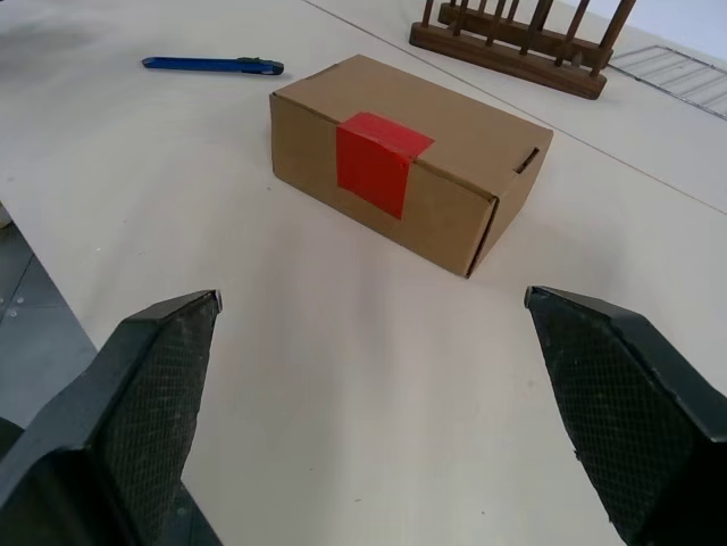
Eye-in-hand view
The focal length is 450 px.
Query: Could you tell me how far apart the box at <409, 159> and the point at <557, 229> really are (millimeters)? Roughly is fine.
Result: About 125 millimeters, straight-line.
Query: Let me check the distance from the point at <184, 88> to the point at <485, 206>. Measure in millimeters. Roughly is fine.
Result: ~286 millimeters
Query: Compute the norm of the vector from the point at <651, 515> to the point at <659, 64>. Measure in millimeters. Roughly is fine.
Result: Roughly 653 millimeters.
